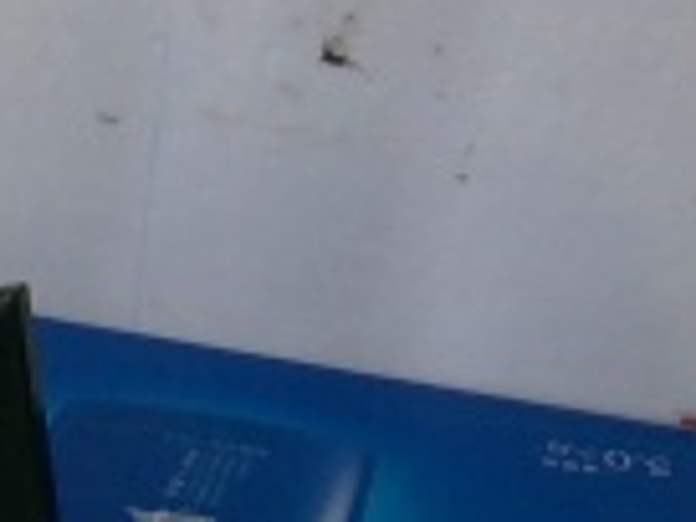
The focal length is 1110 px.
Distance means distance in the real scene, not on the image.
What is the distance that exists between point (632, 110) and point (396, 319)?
0.08 m

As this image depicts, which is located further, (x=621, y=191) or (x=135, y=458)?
(x=621, y=191)

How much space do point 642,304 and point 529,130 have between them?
54 millimetres

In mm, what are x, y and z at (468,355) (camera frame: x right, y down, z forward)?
(32, 25, 290)

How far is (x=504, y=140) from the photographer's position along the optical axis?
27.3 centimetres

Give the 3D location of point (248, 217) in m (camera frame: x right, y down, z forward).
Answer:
(-0.024, -0.011, 0.284)

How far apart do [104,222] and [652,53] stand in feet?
0.47

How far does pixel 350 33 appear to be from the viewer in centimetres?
26.9

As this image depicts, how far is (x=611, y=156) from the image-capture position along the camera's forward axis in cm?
27.2

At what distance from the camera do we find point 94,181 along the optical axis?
0.933 ft

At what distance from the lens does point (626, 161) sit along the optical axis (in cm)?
27.2

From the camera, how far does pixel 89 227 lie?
0.945 feet

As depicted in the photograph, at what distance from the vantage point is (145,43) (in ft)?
0.90

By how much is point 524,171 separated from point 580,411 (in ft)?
0.22

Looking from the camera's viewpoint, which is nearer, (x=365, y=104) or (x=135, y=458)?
(x=135, y=458)

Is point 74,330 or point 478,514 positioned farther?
point 74,330

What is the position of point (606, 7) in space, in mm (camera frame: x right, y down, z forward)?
(62, -60, 263)

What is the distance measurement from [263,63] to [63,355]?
3.34 inches

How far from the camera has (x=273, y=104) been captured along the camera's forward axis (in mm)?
276

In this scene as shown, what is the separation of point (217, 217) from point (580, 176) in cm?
9.2

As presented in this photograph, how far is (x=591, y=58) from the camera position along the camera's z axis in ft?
0.87
